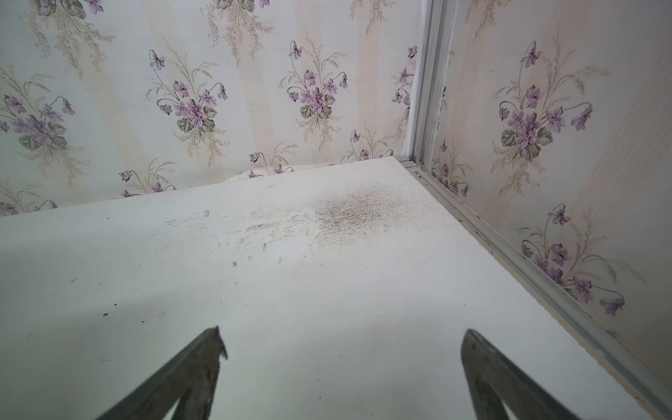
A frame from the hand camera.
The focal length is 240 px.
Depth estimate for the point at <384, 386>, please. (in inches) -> roughly 7.0 in
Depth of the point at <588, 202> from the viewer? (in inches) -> roughly 10.0 in
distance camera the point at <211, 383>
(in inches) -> roughly 3.5 in
